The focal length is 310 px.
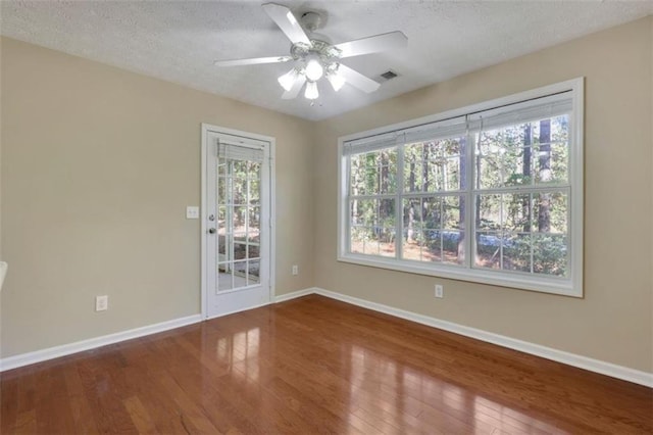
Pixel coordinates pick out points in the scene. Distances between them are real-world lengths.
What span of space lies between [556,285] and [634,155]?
1.05 meters

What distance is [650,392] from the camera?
200 cm

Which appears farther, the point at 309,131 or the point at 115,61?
the point at 309,131

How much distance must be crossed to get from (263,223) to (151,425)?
8.04ft

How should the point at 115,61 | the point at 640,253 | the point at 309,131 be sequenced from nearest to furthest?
the point at 640,253
the point at 115,61
the point at 309,131

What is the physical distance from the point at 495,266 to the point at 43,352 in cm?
384

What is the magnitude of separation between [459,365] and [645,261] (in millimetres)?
1426

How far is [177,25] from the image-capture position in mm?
2166

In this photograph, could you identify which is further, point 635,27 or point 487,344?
point 487,344

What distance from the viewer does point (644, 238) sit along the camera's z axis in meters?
2.09

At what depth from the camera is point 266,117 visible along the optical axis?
388cm

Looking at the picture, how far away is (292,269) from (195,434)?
8.62ft

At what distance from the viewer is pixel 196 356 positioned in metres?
2.49

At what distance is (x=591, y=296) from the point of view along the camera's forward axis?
229 centimetres

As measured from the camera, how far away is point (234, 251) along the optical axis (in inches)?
142

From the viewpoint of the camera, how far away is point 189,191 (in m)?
3.22

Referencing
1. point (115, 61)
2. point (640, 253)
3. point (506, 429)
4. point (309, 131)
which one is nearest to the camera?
point (506, 429)

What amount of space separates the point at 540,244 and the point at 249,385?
8.33 feet

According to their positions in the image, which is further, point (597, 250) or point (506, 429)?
point (597, 250)

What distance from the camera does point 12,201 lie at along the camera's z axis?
90.9 inches

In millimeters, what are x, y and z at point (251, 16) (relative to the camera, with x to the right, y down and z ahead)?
(-497, -1329, 2057)

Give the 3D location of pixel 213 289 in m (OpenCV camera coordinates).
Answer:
(-1.24, 0.79, 3.42)

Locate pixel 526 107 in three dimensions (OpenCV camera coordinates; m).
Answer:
(1.69, -0.92, 2.61)
